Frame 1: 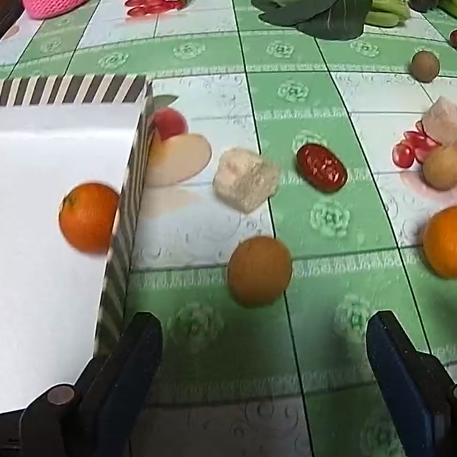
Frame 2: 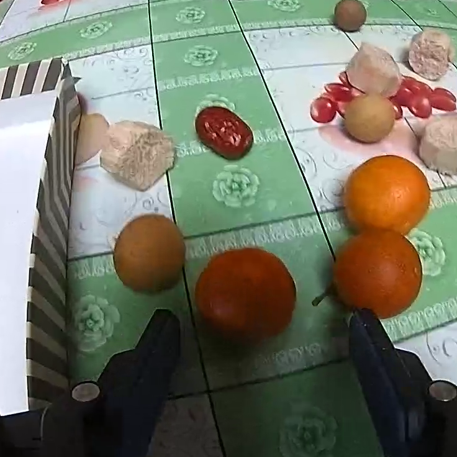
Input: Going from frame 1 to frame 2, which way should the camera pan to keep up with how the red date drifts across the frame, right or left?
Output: left
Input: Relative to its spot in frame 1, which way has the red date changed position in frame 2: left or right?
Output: left
